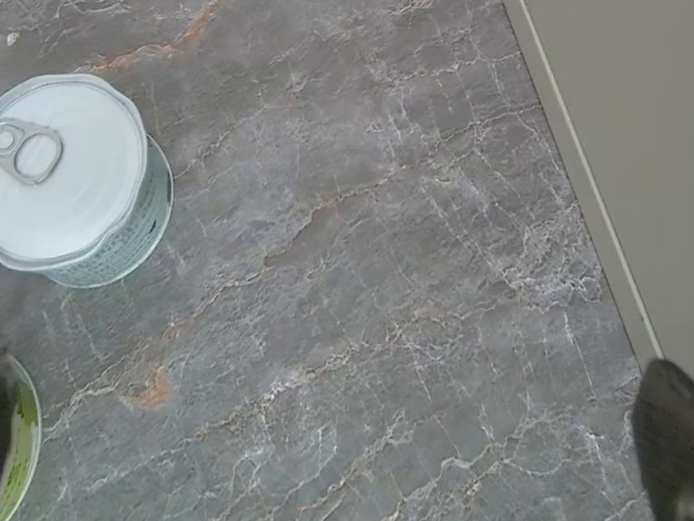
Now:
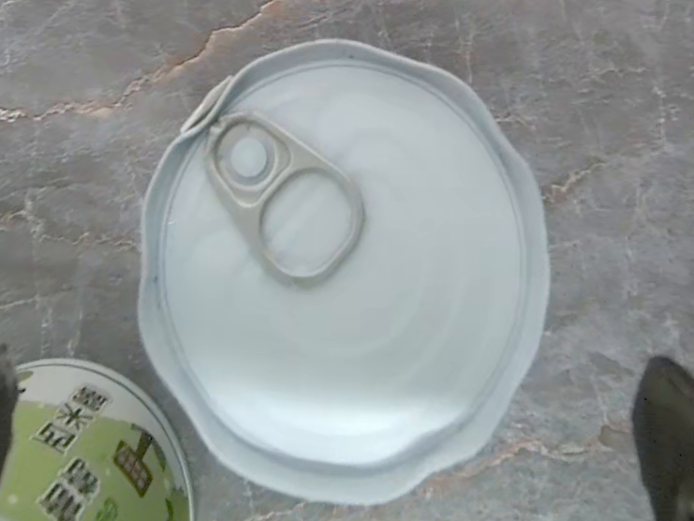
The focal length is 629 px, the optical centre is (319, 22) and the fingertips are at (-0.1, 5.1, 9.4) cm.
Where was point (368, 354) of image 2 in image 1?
[76, 202]
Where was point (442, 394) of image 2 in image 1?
[113, 205]
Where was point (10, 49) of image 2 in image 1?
out of view
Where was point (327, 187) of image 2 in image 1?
[44, 139]
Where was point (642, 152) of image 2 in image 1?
[254, 112]
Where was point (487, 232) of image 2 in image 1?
[118, 131]
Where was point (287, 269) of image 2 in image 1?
[30, 178]
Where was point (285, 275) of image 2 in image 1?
[29, 181]
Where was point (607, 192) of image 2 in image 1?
[240, 138]
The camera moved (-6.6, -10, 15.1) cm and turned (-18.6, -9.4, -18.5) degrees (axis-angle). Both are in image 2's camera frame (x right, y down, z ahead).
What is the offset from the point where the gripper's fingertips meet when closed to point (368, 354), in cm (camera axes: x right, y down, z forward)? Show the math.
Match in image 1: (76, 202)
Lens distortion: small
Corrected for the turn = (76, 202) rotated by (18.6, 9.4, 18.5) degrees = (182, -71)
Disparity in y = -71 - 354 = -425 px
Pixels from centre = -71 - 22 = -93 px
Depth = (focal length · move down - pixels from centre · move ahead) / disparity = (629 · (-10) - (-93) · 15.1) / (-425) = (-6290 - (-1404.3)) / (-425) = -4885.7 / (-425) = 11.5 cm
Right of the camera ≈ 0.9 cm
Down from the camera ≈ 5.7 cm
Offset = (right, down, depth) - fingertips = (0.9, 5.7, 11.5) - (-0.1, 5.1, 9.4) = (1.0, 0.6, 2.1) cm
Between the fingers? no
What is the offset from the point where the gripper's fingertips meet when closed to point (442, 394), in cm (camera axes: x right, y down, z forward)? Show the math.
Match in image 1: (113, 205)
Lens distortion: small
Corrected for the turn = (113, 205) rotated by (18.6, 9.4, 18.5) degrees = (213, -58)
Disparity in y = -58 - 394 = -452 px
Pixels from centre = -58 - 22 = -80 px
Depth = (focal length · move down - pixels from centre · move ahead) / disparity = (629 · (-10) - (-80) · 15.1) / (-452) = (-6290 - (-1208)) / (-452) = -5082 / (-452) = 11.2 cm
Right of the camera ≈ 2.2 cm
Down from the camera ≈ 6.2 cm
Offset = (right, down, depth) - fingertips = (2.2, 6.2, 11.2) - (-0.1, 5.1, 9.4) = (2.3, 1.1, 1.8) cm
Between the fingers? maybe
